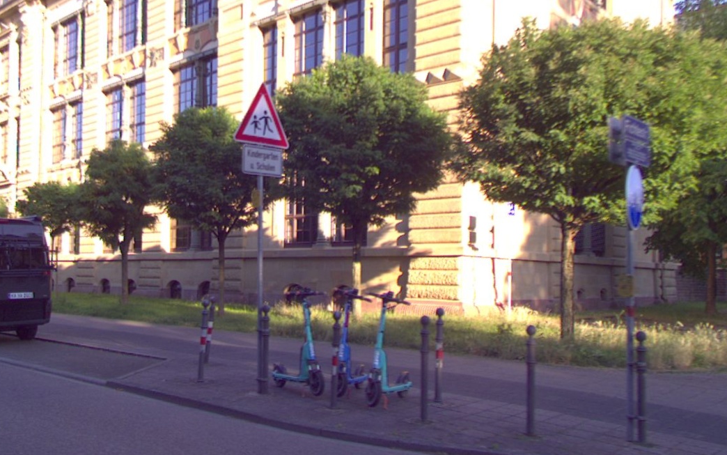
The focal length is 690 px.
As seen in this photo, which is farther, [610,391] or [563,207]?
[563,207]

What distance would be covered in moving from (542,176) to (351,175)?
549 cm

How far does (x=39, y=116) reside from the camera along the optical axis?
122 feet

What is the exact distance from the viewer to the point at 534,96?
38.3 feet

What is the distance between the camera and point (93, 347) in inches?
558

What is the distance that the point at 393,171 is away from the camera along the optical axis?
14.7m

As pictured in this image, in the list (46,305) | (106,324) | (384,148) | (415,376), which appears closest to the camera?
(415,376)

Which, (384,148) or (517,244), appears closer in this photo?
(384,148)

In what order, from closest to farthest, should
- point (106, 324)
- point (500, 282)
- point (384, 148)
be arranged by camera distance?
point (384, 148)
point (106, 324)
point (500, 282)

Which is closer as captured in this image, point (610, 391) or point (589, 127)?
point (610, 391)

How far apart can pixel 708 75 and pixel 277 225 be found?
15317 millimetres

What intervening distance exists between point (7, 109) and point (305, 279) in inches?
1037

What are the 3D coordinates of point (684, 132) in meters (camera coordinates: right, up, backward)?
(5.12, 1.48, -12.10)

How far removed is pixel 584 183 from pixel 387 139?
396cm

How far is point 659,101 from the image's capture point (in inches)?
452

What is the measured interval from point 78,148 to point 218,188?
864 inches

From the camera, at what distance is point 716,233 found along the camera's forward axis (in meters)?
24.1

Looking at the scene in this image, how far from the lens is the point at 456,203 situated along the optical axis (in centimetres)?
1975

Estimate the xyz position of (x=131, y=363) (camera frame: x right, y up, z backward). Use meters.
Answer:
(-4.07, -2.32, -11.74)

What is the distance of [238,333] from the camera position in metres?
17.1

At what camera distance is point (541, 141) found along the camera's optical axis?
11835mm

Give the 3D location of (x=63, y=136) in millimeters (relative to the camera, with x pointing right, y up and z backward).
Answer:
(-17714, 5232, -39300)

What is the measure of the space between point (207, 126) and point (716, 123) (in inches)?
460
